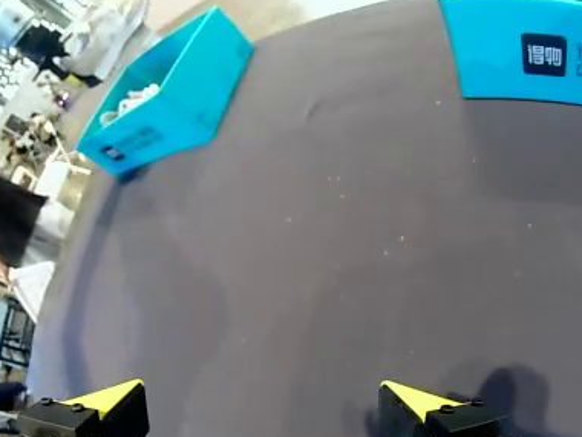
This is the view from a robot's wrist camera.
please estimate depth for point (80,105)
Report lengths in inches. 197.4
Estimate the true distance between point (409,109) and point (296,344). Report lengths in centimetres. 31.0
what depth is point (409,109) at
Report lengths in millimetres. 374
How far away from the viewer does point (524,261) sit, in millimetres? 232
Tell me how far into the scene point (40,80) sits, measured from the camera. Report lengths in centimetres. 485.0
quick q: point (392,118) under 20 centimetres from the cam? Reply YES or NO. NO
